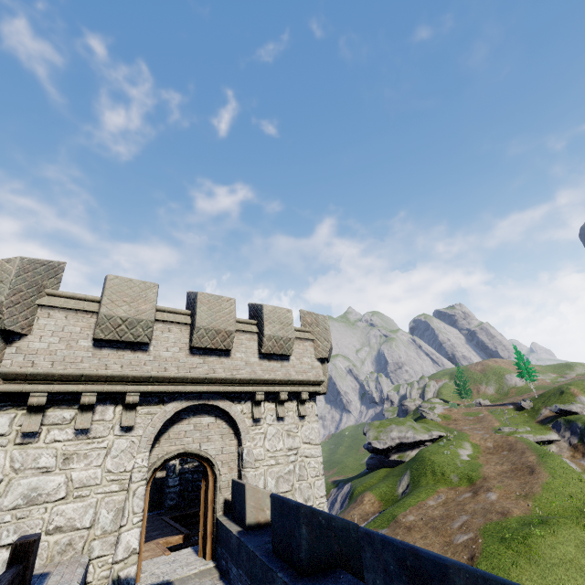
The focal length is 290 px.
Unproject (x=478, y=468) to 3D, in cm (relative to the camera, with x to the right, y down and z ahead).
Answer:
(2285, 2162, 3594)

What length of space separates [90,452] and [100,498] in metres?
1.08

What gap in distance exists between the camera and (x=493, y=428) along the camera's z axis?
48.4 m

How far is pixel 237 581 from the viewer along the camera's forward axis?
6.50 m

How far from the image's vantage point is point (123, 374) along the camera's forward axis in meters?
7.89

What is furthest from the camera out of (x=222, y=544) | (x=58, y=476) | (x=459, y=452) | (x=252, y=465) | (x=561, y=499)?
(x=459, y=452)

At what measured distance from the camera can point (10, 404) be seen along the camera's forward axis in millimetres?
6805

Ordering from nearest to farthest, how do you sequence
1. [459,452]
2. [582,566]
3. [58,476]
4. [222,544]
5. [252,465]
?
[58,476], [222,544], [252,465], [582,566], [459,452]

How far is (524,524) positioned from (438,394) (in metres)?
58.9

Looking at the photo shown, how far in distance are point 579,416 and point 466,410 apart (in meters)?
19.9

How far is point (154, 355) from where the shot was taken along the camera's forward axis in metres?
8.57

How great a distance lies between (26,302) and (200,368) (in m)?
4.68

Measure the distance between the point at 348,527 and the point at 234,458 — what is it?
525 centimetres

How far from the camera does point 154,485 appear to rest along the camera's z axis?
14.6m

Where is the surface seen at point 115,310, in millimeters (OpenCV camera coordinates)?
(-4802, 484, 7941)

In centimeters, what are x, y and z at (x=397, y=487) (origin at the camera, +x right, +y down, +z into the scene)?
(1444, 2692, 4034)

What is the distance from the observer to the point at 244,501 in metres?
7.43

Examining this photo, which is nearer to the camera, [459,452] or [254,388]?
[254,388]

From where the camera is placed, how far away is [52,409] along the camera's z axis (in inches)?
283

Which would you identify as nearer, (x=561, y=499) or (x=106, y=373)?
(x=106, y=373)

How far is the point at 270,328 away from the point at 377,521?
33689 mm

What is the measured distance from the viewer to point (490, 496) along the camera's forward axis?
1174 inches

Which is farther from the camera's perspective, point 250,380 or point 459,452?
point 459,452
